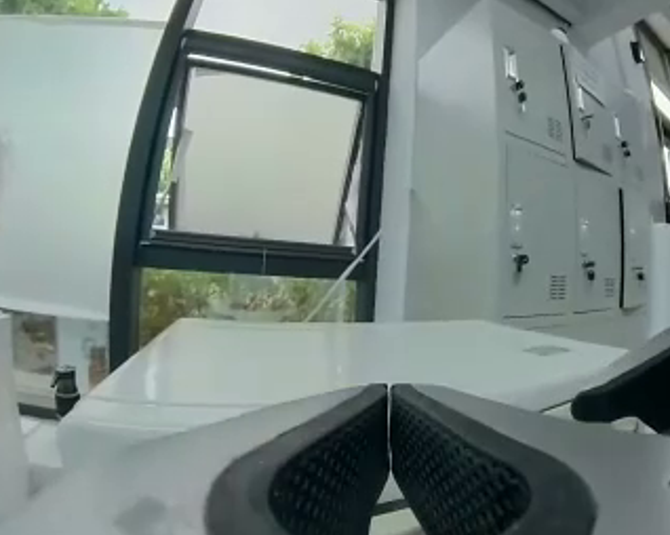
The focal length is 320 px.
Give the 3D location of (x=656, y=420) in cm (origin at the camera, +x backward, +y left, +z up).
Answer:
(-12.4, -18.2, -9.8)

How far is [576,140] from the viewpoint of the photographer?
72.4cm

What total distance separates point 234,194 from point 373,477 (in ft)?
4.36

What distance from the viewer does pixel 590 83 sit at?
0.76m

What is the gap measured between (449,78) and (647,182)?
928mm

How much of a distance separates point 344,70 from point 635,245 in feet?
4.50

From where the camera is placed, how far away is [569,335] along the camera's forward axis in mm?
726

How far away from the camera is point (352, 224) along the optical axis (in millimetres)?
1370

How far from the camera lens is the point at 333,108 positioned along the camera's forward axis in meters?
1.34

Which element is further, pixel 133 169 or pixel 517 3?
pixel 517 3

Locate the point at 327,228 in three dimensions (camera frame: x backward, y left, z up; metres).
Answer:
(-1.427, 0.035, 0.174)

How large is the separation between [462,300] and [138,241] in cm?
106.3

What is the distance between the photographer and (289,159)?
133.4 cm

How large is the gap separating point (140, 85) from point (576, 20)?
2479 millimetres

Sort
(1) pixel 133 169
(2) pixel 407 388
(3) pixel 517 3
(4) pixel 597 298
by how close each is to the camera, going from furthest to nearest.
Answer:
(3) pixel 517 3, (1) pixel 133 169, (4) pixel 597 298, (2) pixel 407 388

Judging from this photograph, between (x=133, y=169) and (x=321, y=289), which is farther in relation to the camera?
(x=321, y=289)

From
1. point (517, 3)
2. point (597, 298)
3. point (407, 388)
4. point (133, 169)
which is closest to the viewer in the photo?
point (407, 388)

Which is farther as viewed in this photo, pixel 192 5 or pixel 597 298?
pixel 192 5

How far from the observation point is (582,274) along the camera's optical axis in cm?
73.5

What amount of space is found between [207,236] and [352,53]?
3.497 ft

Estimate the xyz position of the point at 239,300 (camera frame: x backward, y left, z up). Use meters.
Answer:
(-1.284, 0.386, -0.134)

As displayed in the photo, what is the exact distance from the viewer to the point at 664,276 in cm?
87.6

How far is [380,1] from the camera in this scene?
1313 millimetres
